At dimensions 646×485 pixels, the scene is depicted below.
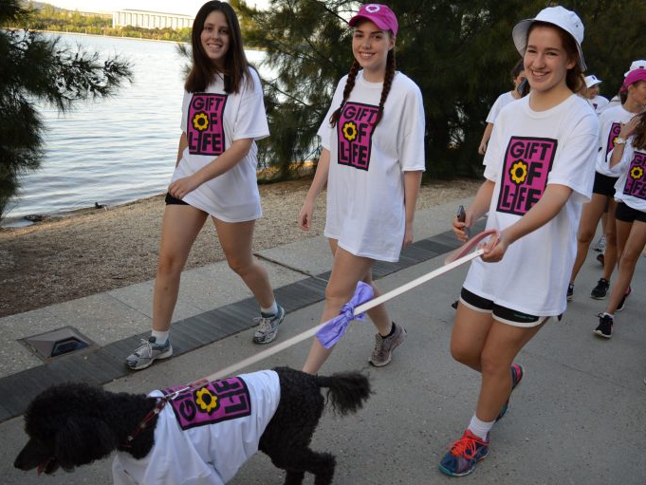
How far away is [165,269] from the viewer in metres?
3.69

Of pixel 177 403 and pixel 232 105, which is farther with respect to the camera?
pixel 232 105

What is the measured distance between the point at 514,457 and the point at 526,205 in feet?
4.40

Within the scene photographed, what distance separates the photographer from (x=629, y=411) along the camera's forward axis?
3672mm

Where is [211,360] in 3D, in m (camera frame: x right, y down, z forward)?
(-0.72, 0.76, 3.86)

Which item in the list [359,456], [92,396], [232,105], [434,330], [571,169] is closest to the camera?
[92,396]

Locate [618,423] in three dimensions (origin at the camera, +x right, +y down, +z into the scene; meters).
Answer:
(1.71, 1.05, 3.53)

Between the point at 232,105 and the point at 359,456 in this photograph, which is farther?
the point at 232,105

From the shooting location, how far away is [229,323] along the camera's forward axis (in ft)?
14.4

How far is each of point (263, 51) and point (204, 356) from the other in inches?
331

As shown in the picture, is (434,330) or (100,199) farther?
(100,199)

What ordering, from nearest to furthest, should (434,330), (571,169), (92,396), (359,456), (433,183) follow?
(92,396) < (571,169) < (359,456) < (434,330) < (433,183)

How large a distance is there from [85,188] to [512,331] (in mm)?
12565

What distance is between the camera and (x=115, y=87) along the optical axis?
6.81 metres

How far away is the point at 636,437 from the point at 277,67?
30.4 feet

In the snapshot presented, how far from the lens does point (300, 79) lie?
11.2 m

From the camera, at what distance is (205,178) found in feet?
11.1

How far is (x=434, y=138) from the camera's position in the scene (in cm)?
1193

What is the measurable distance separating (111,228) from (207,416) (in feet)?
20.4

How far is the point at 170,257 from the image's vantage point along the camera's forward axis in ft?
12.1

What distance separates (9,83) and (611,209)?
5.98 metres

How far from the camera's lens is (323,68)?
1103 centimetres

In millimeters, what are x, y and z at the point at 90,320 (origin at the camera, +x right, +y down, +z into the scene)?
(-1670, 559, 4267)
